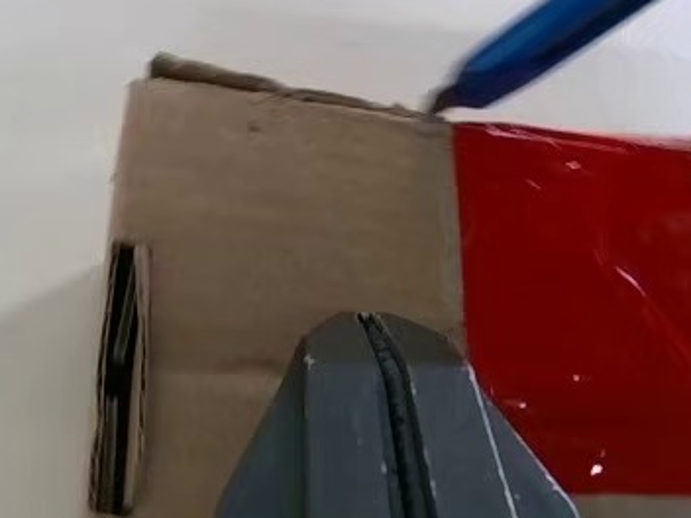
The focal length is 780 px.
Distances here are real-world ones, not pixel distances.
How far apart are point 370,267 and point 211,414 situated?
32 millimetres

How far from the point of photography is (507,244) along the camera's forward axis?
117mm

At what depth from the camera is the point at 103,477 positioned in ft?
0.276

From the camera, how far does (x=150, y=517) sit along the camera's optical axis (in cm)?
8.3

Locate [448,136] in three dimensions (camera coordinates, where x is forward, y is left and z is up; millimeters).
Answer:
(123, -16, 19)

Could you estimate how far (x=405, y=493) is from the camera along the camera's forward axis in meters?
0.062

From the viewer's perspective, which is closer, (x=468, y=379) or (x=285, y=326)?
(x=468, y=379)

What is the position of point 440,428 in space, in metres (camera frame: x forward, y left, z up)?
(0.067, -0.008, -0.015)

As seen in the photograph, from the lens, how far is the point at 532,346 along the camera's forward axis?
0.110 m

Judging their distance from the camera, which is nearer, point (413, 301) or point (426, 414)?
point (426, 414)

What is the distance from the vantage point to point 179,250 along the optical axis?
10.3 centimetres

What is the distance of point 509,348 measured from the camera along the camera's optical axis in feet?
0.358

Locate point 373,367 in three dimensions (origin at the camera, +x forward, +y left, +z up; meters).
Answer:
(0.074, -0.003, -0.010)

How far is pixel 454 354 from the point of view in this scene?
0.255 feet

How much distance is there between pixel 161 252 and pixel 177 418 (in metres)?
0.023

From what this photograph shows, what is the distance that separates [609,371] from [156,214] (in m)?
0.067

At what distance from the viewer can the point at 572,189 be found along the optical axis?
0.405 feet

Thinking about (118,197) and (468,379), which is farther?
(118,197)

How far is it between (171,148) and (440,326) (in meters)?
0.046
